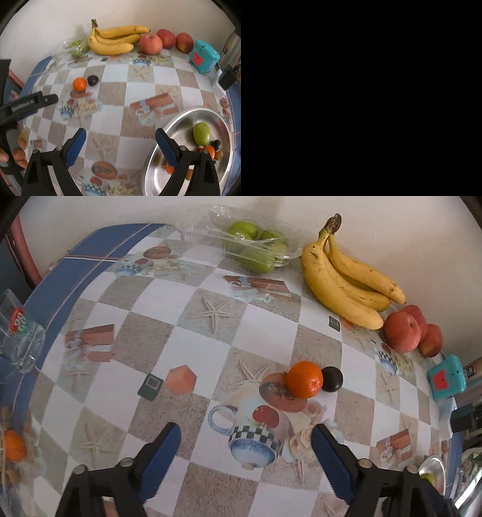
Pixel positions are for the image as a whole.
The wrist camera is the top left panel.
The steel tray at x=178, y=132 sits 14.7 centimetres from the camera.
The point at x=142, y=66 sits 23.0 centimetres from the camera.
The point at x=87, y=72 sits 25.5 centimetres from the camera.
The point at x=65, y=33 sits 30.4 centimetres from the camera.
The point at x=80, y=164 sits 15.2 centimetres from the camera.
